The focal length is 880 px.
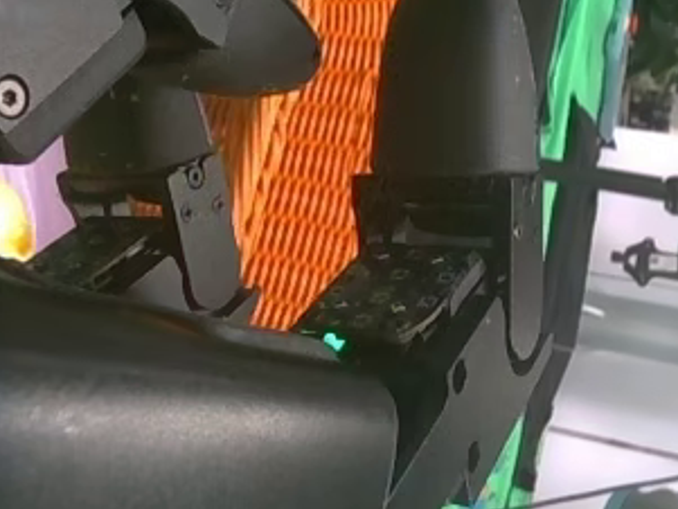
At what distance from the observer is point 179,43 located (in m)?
0.14

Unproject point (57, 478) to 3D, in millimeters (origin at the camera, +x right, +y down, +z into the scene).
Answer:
(-23, 19, 76)

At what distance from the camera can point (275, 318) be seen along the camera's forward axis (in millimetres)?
462

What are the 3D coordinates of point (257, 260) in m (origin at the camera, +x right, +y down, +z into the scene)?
(-0.042, 0.002, 0.467)

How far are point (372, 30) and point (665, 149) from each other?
5.411 ft

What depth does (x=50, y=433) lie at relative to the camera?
0.08 meters

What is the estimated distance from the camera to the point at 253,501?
9.3 cm

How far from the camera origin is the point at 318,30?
49.6 centimetres

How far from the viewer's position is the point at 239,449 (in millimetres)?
92

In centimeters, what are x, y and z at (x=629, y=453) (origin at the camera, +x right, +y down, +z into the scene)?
(62.5, 42.8, 187.0)

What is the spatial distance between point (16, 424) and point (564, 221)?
1.25 meters

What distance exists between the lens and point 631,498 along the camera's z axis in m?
1.49

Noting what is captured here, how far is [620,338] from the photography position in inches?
66.10

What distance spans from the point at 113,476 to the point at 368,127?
0.43 meters

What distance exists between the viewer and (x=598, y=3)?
4.482 ft
